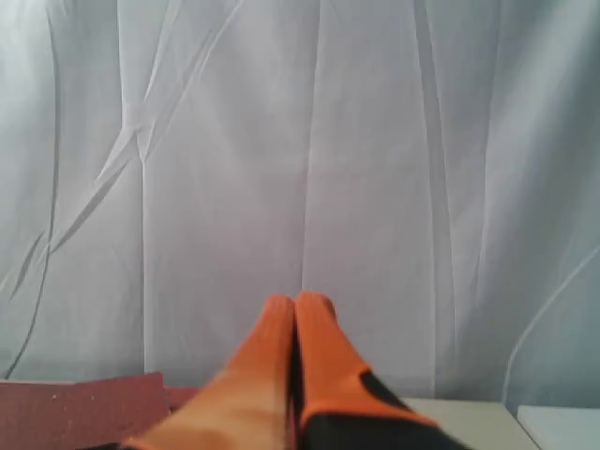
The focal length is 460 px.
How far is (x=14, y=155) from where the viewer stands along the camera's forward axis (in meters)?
0.658

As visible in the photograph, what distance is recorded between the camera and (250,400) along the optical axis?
71 mm

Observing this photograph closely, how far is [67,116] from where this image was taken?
65.3cm

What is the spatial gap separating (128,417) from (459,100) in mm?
570

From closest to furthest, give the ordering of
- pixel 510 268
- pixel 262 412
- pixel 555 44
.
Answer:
pixel 262 412 < pixel 555 44 < pixel 510 268

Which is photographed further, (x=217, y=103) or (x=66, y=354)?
(x=66, y=354)

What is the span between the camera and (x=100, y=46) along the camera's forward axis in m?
0.634

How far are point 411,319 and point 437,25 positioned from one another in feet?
1.417

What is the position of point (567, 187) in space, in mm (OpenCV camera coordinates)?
(390, -25, 675)

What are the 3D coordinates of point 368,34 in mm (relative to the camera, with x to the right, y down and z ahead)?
(96, -234, 635)

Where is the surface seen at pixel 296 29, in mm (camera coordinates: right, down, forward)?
(-2, -238, 630)

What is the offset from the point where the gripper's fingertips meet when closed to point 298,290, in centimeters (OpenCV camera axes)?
(0.1, 9.8, 58.8)

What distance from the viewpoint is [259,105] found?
652mm

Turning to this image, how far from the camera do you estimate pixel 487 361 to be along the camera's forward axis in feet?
2.425

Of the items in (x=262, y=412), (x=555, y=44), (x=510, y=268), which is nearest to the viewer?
(x=262, y=412)

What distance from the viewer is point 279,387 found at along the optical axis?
7.5cm

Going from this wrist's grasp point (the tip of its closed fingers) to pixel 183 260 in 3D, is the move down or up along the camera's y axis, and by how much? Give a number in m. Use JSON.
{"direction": "down", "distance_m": 0.051}

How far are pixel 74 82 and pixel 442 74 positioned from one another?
508mm

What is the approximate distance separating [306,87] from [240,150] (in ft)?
0.421

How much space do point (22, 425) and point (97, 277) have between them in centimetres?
27.2

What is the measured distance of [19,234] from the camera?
682 millimetres

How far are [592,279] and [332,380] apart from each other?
0.770 metres

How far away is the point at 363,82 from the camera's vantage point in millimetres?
647

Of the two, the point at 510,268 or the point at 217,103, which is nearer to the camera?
the point at 217,103

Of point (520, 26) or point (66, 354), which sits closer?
point (520, 26)

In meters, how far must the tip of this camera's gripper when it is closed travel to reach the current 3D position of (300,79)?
0.564

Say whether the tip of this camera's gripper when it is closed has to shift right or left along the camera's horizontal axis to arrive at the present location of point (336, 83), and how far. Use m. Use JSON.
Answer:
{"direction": "right", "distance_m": 0.053}
